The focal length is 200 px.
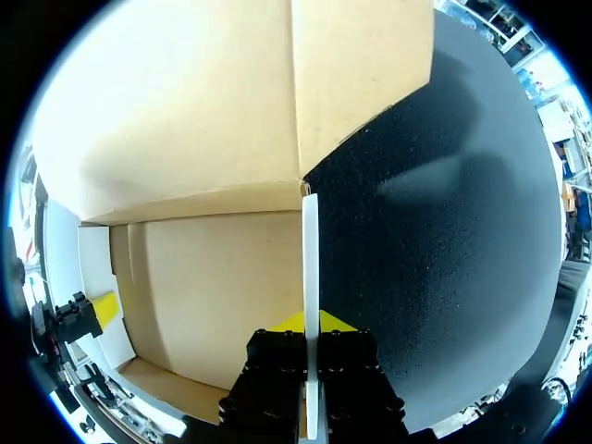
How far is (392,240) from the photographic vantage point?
109 mm

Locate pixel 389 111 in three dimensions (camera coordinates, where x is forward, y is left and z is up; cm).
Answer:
(10.7, -5.6, 8.8)

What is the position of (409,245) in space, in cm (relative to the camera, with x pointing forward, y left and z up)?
(10.8, -6.1, -0.5)

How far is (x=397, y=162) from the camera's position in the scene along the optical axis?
0.107 metres

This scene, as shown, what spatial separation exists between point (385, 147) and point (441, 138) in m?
0.052

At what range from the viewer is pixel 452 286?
109mm

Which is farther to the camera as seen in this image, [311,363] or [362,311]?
[362,311]

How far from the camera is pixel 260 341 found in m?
0.070

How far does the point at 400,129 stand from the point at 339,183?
0.061 meters

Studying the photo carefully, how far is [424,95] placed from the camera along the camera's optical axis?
0.105 metres

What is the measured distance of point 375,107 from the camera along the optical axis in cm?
10.8

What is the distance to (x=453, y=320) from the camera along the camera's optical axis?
11.0cm

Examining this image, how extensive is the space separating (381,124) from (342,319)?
128mm

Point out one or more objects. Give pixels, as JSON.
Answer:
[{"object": "flat lid panel", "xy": [186, 103]}]

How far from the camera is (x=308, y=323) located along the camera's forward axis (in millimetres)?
75

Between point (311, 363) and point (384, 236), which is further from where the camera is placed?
point (384, 236)
